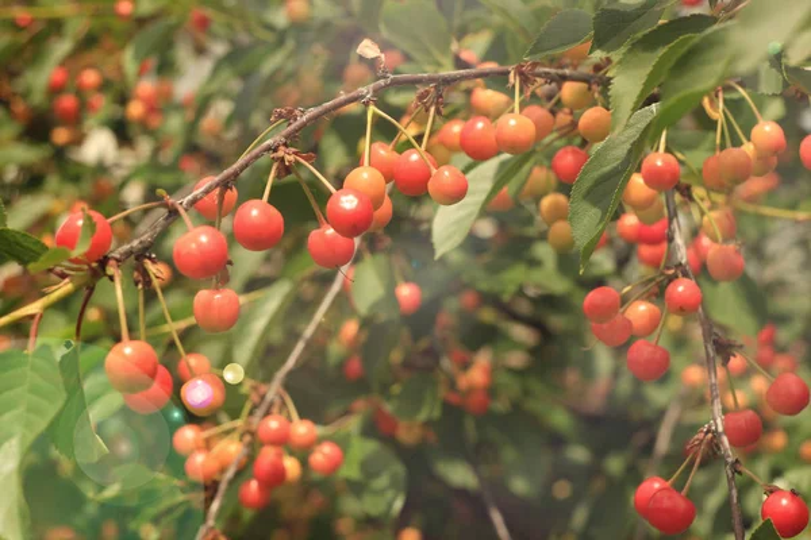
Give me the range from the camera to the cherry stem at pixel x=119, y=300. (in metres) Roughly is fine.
That's 0.33 metres.
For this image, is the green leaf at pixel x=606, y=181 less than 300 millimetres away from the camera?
No
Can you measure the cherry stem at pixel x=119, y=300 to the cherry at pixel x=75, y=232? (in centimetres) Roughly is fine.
The distance is about 3 centimetres.
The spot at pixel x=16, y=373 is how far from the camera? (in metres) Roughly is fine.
Maybe 0.36 metres.
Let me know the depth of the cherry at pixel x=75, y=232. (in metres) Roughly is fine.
Depth: 0.34 metres.
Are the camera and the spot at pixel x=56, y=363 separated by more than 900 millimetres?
No
